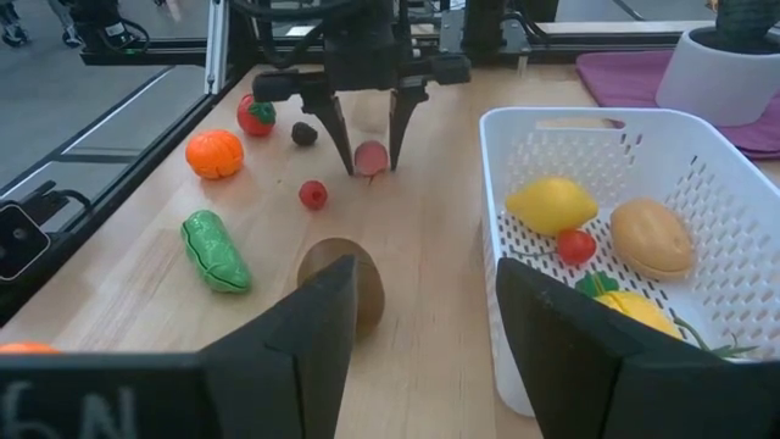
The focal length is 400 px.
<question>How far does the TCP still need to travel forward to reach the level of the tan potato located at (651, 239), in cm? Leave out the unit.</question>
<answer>14.3</answer>
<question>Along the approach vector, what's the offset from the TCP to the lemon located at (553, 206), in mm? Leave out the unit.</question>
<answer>174</answer>
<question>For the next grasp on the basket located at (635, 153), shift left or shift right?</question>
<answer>right</answer>
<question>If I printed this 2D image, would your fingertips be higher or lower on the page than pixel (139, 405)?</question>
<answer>higher</answer>
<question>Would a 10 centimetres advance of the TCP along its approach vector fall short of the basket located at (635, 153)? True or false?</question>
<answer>true</answer>
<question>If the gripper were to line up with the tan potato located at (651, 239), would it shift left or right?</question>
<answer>right</answer>
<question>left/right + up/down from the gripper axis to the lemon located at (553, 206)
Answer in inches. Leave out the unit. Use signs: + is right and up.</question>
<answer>4.3, -1.5</answer>
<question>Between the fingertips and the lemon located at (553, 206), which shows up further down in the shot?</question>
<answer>the fingertips</answer>
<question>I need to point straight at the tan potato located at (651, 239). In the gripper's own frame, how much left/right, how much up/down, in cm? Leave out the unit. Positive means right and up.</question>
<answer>16.3, -5.0</answer>
